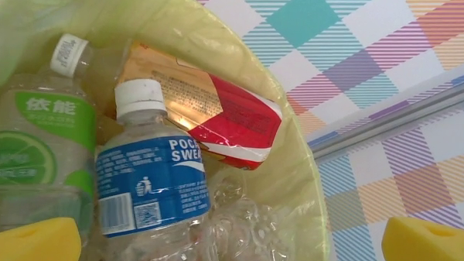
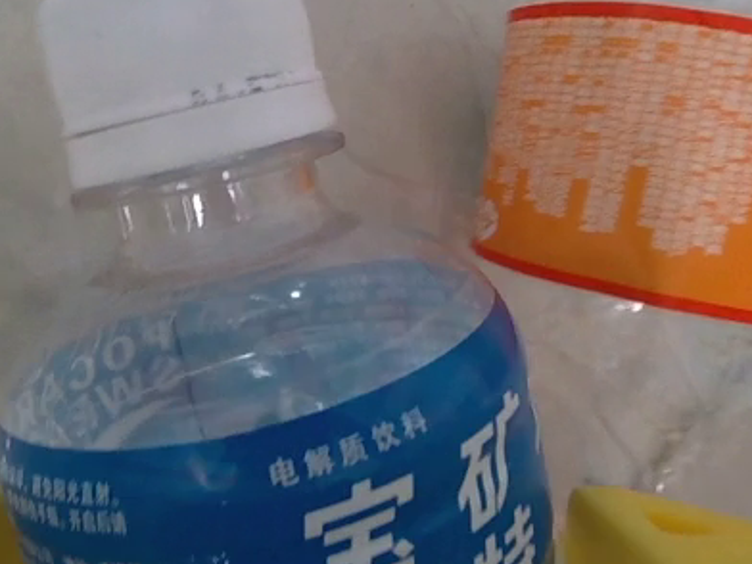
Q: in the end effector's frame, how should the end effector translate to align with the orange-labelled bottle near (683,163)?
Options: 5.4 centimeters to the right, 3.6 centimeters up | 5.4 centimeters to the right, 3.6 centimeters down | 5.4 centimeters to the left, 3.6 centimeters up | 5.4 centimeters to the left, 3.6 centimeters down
5.4 centimeters to the right, 3.6 centimeters up
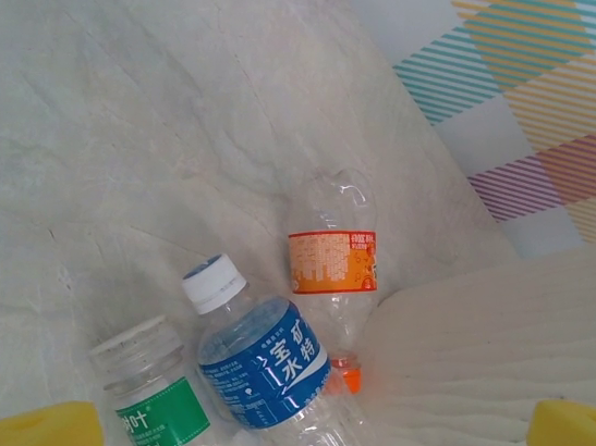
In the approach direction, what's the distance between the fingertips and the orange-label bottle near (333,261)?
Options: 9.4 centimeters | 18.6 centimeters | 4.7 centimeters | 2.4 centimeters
18.6 centimeters
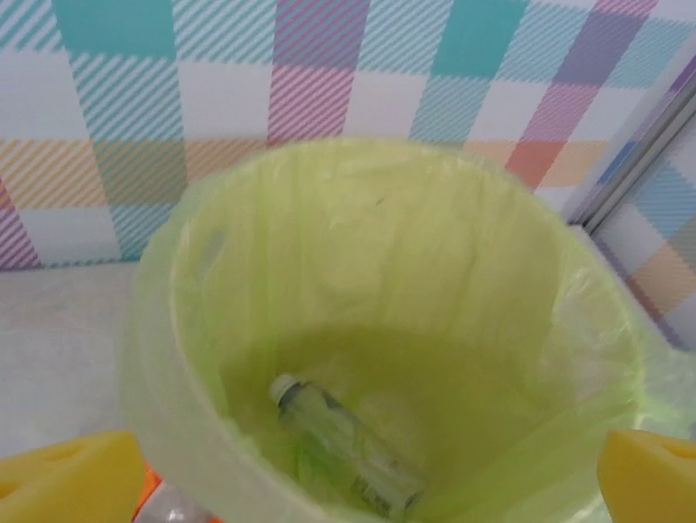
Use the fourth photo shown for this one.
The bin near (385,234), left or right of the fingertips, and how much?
1.6 centimeters to the right
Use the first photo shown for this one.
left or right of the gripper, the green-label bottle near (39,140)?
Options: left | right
left
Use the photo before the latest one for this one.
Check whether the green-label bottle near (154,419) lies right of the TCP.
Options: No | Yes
No
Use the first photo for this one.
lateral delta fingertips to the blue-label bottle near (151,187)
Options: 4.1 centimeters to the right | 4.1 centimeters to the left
4.1 centimeters to the left
